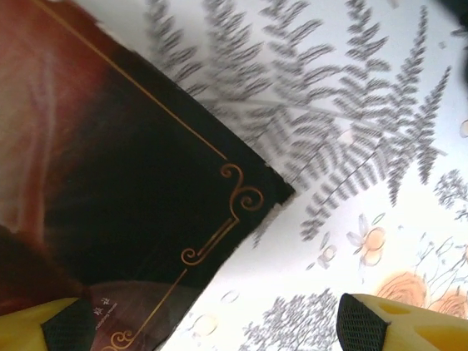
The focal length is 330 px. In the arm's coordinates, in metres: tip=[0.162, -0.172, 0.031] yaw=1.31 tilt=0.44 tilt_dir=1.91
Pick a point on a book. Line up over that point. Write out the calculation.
Book: at (105, 184)
Spot straight below the gripper: (200, 293)
Gap right in the picture ≈ -0.026 m
Gap up in the picture ≈ 0.038 m
Picture right, in the arm's axes = (cos(yaw), sin(yaw)) = (cos(1.31), sin(1.31)) = (0.258, 0.966)
Picture up, in the arm's axes = (-sin(yaw), cos(yaw)) = (-0.966, 0.258)
Move = gap right × picture right + gap up × picture up = -0.026 × (0.258, 0.966) + 0.038 × (-0.966, 0.258) = (-0.043, -0.015) m
Goal = tip + move = (0.162, -0.172) + (-0.043, -0.015) = (0.119, -0.187) m
Length of the move = √((-0.043)² + (-0.015)²) = 0.046 m
Lined up before moving (within 0.02 m)? 0.046 ≥ 0.02, so no
